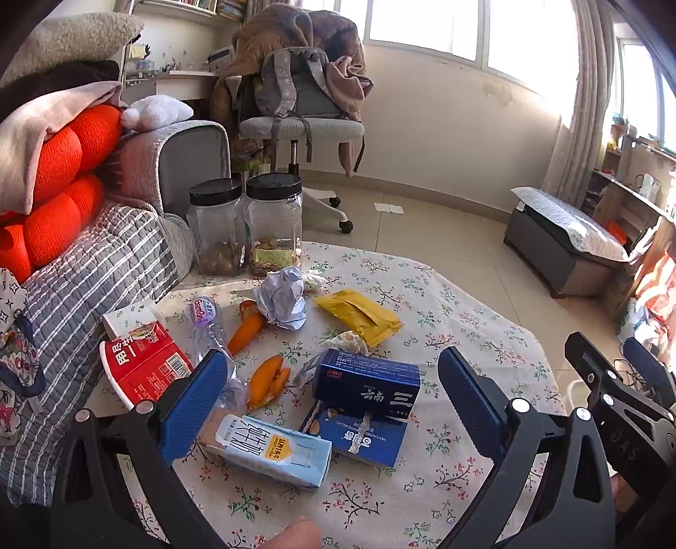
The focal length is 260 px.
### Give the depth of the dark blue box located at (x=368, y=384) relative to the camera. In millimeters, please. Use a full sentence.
From the viewpoint of this photo, the dark blue box located at (x=368, y=384) is 239 mm away.

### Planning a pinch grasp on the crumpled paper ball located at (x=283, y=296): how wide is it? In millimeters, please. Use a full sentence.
The breadth of the crumpled paper ball located at (x=283, y=296) is about 65 mm.

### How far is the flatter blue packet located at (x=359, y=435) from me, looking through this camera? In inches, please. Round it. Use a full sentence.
The estimated depth of the flatter blue packet located at (x=359, y=435) from the camera is 9 in.

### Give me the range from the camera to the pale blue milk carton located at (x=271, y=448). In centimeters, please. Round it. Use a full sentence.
The pale blue milk carton located at (x=271, y=448) lies at roughly 19 cm from the camera.

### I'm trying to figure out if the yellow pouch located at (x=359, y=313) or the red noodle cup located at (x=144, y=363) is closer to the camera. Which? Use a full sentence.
Checking the yellow pouch located at (x=359, y=313) against the red noodle cup located at (x=144, y=363), the one with less depth is the red noodle cup.

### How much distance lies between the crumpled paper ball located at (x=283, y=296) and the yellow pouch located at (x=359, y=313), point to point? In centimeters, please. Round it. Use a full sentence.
As the crow flies, the crumpled paper ball located at (x=283, y=296) to the yellow pouch located at (x=359, y=313) is 10 cm.

